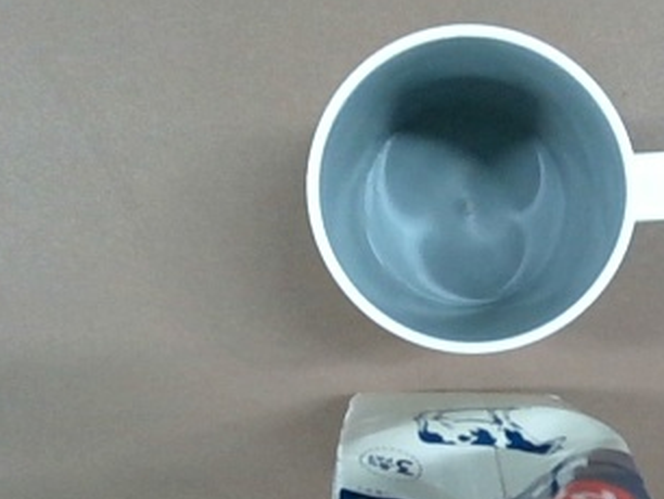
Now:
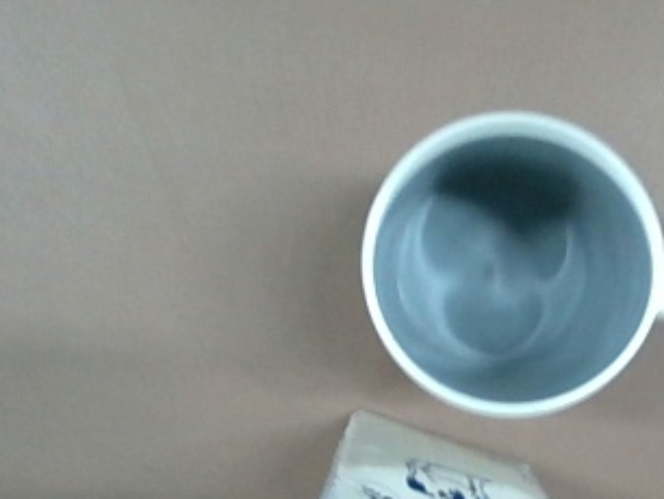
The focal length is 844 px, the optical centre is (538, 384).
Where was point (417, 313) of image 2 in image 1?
[394, 266]
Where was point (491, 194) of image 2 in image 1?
[451, 126]
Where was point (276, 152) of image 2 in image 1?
[219, 119]
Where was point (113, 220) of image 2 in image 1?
[64, 217]
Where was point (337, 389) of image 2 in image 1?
[326, 359]
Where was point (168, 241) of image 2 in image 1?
[124, 231]
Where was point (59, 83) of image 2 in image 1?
out of view
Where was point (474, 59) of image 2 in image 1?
out of view
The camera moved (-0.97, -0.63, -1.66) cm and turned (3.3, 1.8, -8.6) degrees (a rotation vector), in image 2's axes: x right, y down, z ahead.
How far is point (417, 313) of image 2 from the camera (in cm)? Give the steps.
In image 1: (394, 266)
Lens distortion: small
Without the rotation = (394, 266) rotated by (-3.3, -1.8, 8.6) degrees = (383, 292)
Parallax in x = 383 - 417 = -34 px
Pixels from centre = 383 - 538 = -155 px
Depth = (focal length * move right - pixels from centre * move ahead) / parallax = (844 * (-0.97) - (-155) * (-1.66)) / (-34) = (-818.68 - 257.3) / (-34) = -1075.98 / (-34) = 31.6 cm
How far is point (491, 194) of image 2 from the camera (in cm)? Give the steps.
In image 1: (451, 126)
Lens distortion: small
Without the rotation = (451, 126) rotated by (-3.3, -1.8, 8.6) degrees = (461, 166)
Parallax in x = 461 - 491 = -30 px
Pixels from centre = 461 - 538 = -77 px
Depth = (focal length * move right - pixels from centre * move ahead) / parallax = (844 * (-0.97) - (-77) * (-1.66)) / (-30) = (-818.68 - 127.82) / (-30) = -946.5 / (-30) = 31.6 cm
